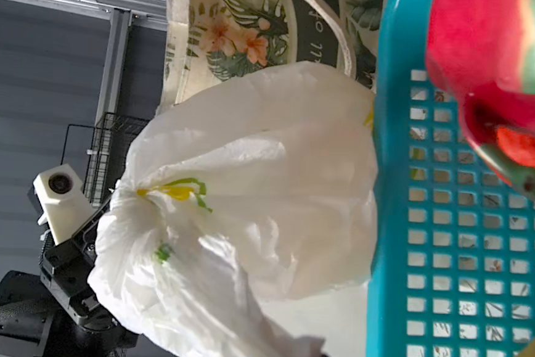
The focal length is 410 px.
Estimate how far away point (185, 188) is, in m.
0.191
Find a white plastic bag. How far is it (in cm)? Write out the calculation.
Position in the image: (236, 226)
Edge pixels: (124, 174), (368, 274)
Size in pixels = √((368 - 124)² + (274 - 174)²) = 264 px
Actual size ≈ 13.0 cm
Depth = focal length × actual size / size in pixels = 410 × 13.0 / 264 = 20.2 cm
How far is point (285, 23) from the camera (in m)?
0.404
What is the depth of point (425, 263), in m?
0.216
